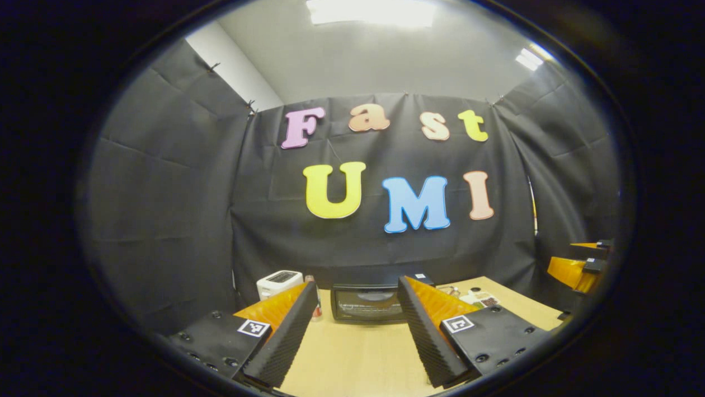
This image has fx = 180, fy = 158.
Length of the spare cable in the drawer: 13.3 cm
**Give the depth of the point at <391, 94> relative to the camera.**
114 cm.

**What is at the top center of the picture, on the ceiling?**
It is a bright ceiling light.

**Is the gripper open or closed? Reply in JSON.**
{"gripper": "open"}

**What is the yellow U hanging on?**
The yellow U is on a black cloth backdrop.

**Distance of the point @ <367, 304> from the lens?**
53 cm.

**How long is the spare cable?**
13.3 cm

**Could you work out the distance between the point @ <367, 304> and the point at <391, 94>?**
149 cm.

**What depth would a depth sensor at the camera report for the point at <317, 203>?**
96 cm.

